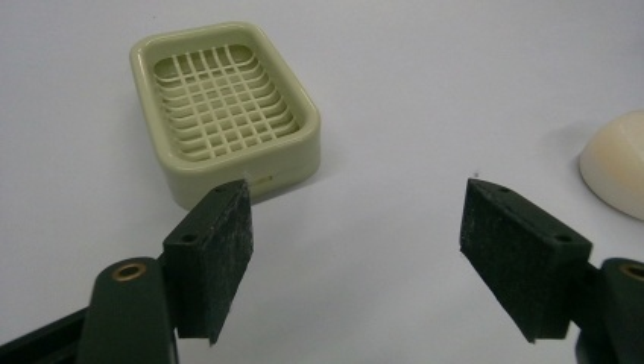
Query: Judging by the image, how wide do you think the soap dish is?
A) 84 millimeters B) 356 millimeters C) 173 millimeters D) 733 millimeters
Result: A
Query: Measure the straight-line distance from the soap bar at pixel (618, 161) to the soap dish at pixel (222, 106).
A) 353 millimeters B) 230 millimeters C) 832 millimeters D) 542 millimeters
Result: B
